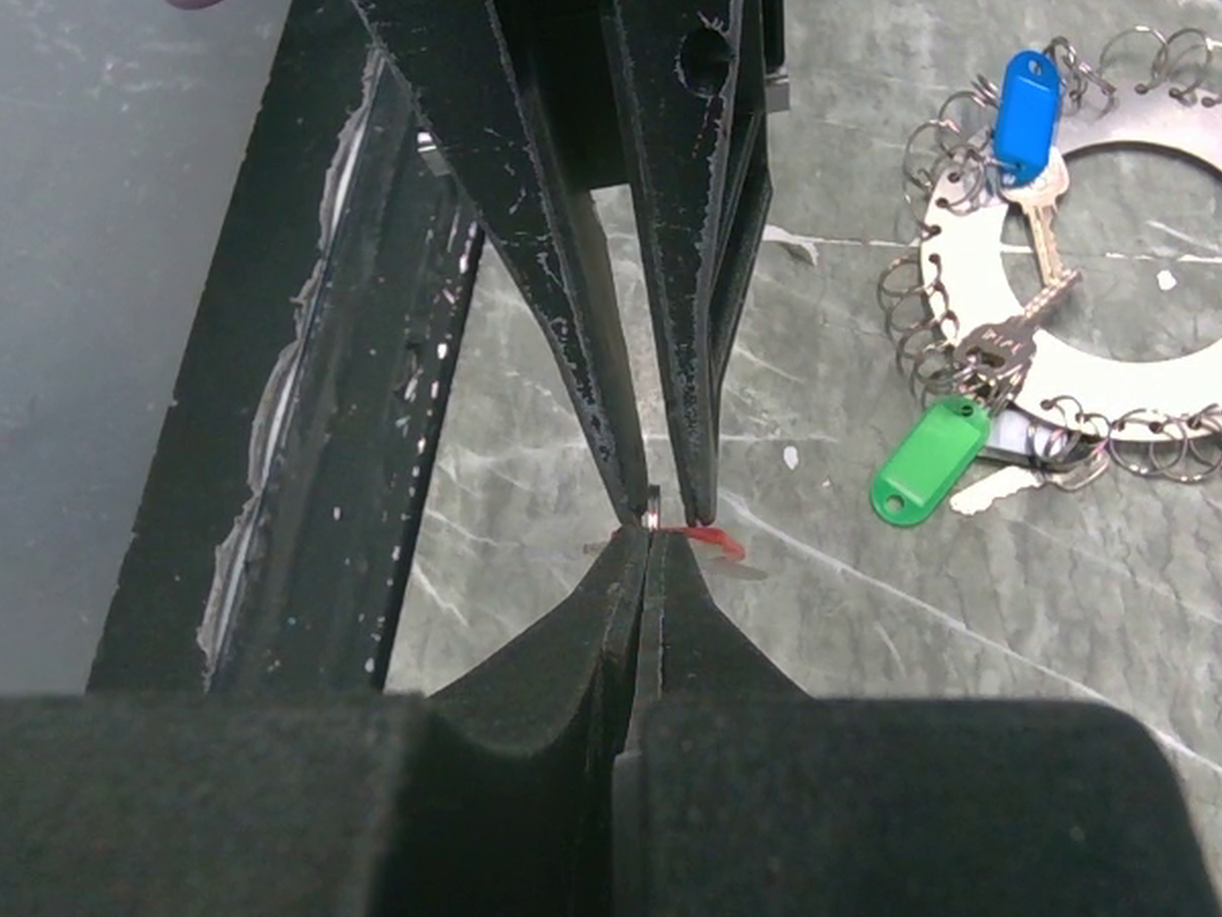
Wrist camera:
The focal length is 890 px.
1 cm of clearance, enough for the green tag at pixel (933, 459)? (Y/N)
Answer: N
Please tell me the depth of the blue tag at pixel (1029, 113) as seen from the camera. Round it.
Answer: Approximately 31 cm
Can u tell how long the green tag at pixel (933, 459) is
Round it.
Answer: Approximately 5 cm
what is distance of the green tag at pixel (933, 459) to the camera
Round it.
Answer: Approximately 29 cm
